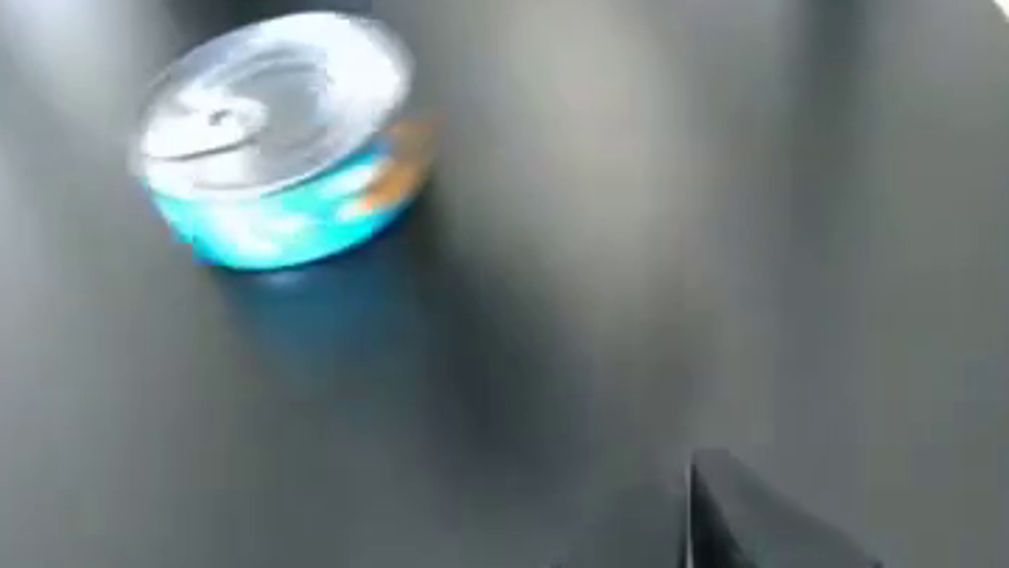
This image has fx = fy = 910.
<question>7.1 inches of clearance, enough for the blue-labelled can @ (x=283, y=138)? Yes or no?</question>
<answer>Yes.</answer>
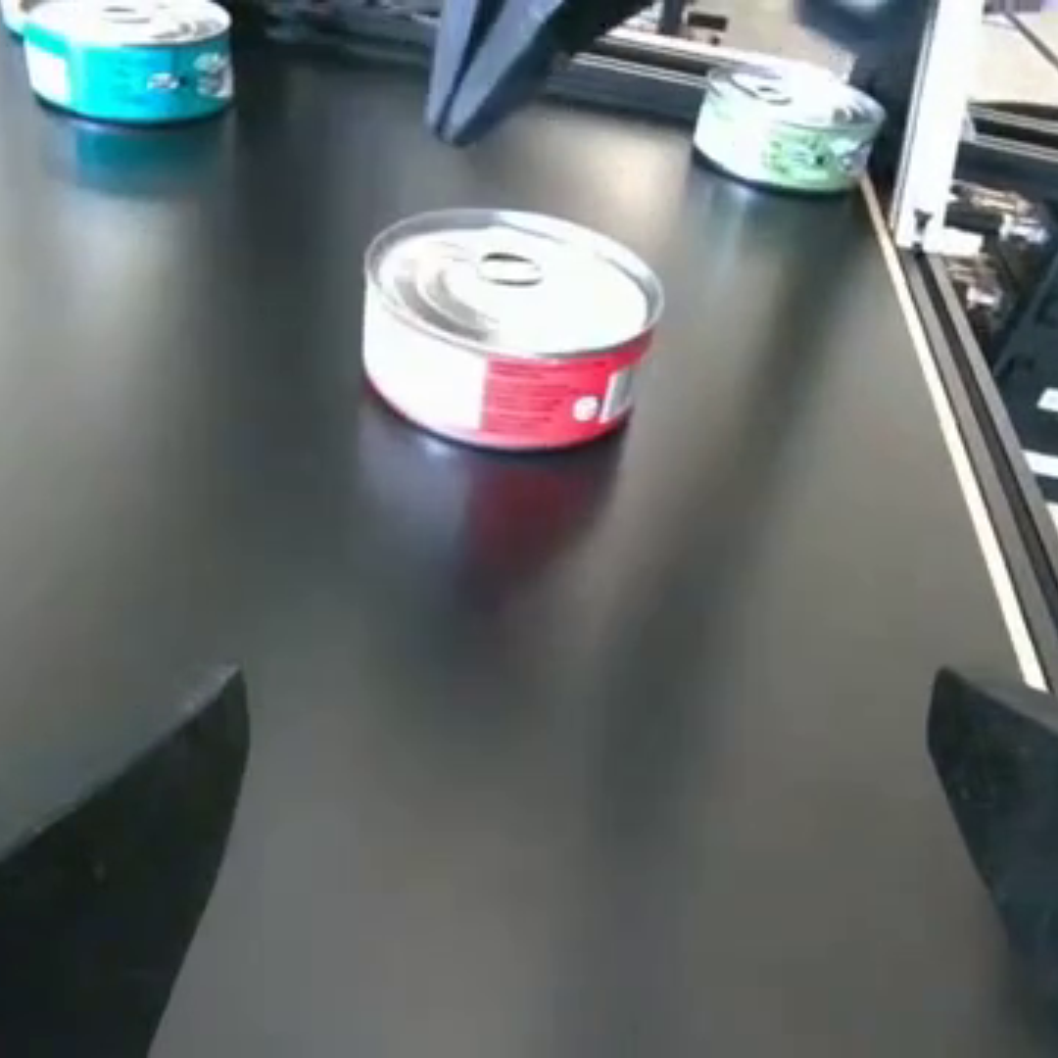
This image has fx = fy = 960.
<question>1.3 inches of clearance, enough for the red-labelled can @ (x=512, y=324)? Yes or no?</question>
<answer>No.</answer>
